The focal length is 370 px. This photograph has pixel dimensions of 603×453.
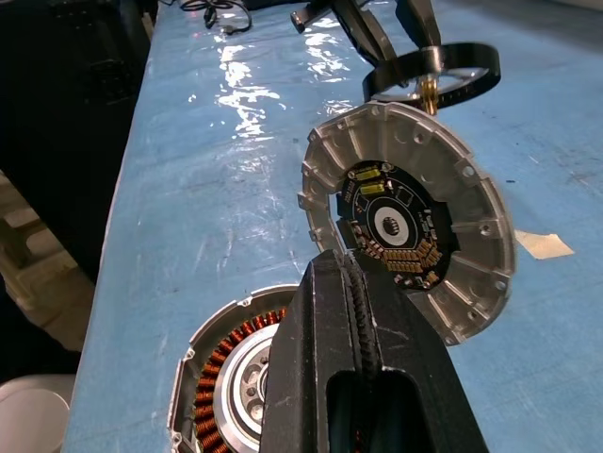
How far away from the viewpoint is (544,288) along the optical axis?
21.0 cm

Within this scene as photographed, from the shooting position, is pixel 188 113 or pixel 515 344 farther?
pixel 188 113

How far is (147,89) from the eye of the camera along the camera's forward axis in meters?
0.507

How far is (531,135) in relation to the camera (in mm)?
330

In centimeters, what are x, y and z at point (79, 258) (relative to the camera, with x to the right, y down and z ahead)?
(-54.7, 6.9, 93.6)

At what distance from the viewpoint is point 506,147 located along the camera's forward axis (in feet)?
1.046

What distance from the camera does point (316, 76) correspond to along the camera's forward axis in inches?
18.85

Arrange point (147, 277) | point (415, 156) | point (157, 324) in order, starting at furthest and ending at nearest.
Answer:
point (147, 277) > point (157, 324) > point (415, 156)

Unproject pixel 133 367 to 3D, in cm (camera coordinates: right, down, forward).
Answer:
(-8.7, 7.3, 19.9)

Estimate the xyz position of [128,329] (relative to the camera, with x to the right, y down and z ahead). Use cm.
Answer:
(-9.8, 5.8, 21.7)

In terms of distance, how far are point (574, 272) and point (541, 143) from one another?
150mm

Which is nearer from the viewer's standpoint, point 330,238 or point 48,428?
point 330,238

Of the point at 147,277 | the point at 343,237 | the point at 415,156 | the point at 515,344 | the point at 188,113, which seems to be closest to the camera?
the point at 415,156

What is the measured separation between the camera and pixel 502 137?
0.332m

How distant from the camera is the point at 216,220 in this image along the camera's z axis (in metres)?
0.282

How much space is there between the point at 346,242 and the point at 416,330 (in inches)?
3.81

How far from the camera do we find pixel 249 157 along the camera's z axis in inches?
13.63

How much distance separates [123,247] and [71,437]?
0.423 ft

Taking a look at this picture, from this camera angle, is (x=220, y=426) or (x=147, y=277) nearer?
(x=220, y=426)

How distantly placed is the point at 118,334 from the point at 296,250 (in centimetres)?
11.8

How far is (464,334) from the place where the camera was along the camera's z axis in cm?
12.8

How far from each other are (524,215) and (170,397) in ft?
0.812

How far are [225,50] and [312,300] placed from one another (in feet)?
2.012
